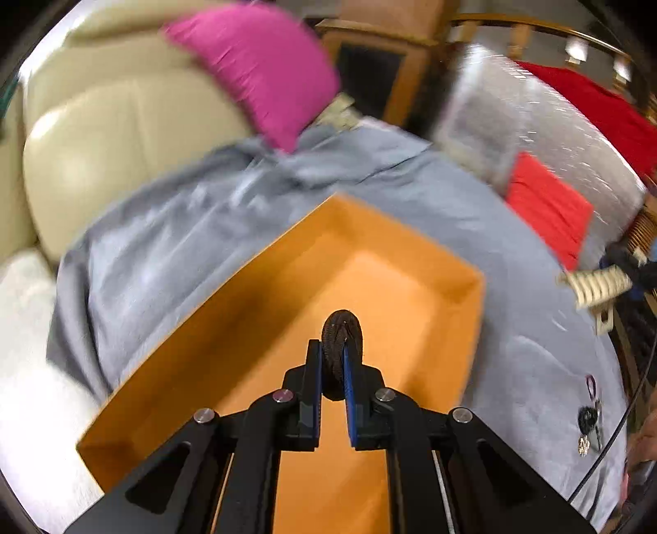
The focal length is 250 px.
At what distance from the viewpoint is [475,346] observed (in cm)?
26.5

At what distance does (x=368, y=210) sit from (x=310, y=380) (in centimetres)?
23.3

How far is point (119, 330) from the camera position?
0.194m

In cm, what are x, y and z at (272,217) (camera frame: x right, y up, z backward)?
(-8.1, 9.3, -35.2)

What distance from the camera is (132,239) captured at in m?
0.259

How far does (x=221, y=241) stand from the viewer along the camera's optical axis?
0.947 feet

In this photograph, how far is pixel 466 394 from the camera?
0.217m

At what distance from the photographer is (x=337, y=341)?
115 mm

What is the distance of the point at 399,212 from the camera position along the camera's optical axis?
0.442m

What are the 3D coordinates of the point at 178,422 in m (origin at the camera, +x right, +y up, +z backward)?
(-0.122, -0.115, -0.156)

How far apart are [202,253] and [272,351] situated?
146 millimetres

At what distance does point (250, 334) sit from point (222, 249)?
119 millimetres

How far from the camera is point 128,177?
0.903 feet

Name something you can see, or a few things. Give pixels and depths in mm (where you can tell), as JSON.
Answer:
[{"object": "red hair tie", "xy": [590, 384]}, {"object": "red cushion", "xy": [546, 205]}, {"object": "pink cushion", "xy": [263, 69], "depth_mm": 318}, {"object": "grey cloth", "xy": [172, 229], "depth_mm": 292}, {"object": "dark brown hair tie", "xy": [341, 334]}, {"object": "beige sofa", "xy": [102, 136]}]

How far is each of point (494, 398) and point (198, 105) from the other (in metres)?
0.636

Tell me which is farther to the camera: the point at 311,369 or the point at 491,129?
the point at 491,129

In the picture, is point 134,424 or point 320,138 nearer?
point 134,424

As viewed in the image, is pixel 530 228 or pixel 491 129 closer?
pixel 530 228
